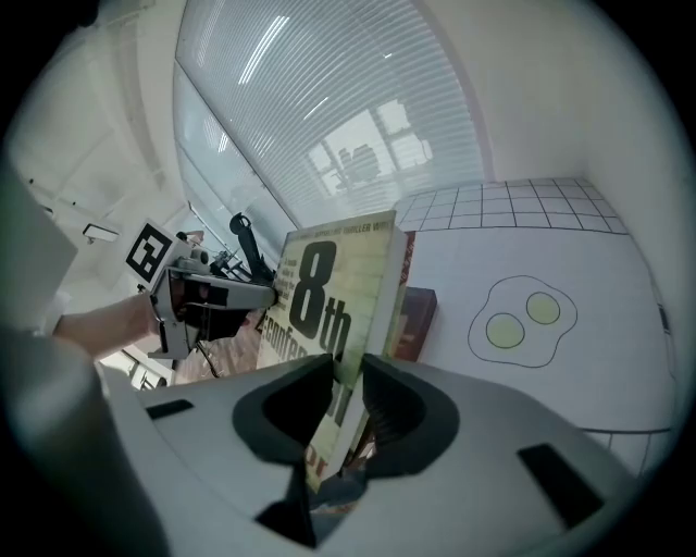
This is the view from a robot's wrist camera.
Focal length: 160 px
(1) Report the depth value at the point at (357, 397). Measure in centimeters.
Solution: 10.2cm
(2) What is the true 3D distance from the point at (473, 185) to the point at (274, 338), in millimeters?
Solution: 579mm
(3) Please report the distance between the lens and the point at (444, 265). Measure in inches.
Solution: 10.2in
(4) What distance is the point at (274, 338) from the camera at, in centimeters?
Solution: 16.4cm
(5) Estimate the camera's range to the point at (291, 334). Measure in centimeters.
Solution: 14.2cm
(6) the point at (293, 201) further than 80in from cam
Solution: no
